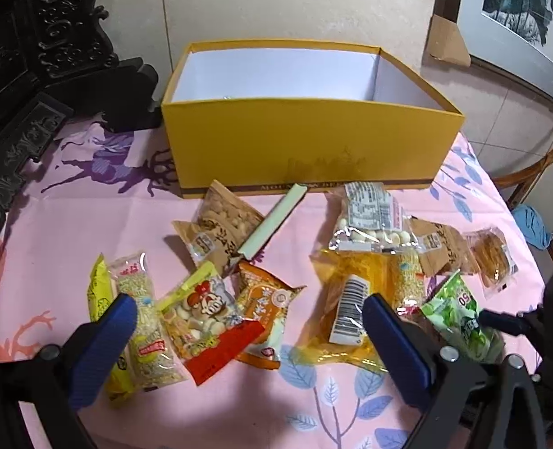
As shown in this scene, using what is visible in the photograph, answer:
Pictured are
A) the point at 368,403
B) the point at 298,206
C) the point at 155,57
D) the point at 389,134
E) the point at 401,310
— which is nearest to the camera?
the point at 368,403

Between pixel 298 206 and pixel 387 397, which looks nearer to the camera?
pixel 387 397

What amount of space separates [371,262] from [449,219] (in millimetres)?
173

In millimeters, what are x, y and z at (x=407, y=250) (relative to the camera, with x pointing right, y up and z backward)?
(125, -25, -242)

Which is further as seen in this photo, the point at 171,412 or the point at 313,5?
the point at 313,5

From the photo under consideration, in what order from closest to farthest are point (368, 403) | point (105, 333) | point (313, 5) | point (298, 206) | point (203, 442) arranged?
1. point (105, 333)
2. point (203, 442)
3. point (368, 403)
4. point (298, 206)
5. point (313, 5)

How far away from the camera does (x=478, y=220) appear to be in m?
0.310

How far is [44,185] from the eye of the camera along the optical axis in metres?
0.301

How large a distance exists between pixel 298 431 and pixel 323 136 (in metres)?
0.255

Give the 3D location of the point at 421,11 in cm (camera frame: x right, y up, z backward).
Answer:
(27.9, 38.0, -34.1)

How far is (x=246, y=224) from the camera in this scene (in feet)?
0.884

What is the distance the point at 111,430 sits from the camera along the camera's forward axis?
14.3 centimetres

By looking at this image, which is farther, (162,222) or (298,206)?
(298,206)

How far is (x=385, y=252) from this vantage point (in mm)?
232

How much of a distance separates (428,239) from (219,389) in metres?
0.232

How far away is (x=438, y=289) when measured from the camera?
246 millimetres

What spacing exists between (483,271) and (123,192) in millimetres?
442

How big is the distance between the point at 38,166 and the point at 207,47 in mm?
340

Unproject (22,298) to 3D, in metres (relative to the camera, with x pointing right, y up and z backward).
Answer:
(-0.267, -0.084, -0.195)

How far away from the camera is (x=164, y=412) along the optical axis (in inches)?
6.43

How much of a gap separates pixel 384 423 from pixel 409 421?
0.023m

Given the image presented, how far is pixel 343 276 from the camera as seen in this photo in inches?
8.45

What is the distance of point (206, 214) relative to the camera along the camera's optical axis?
244 mm
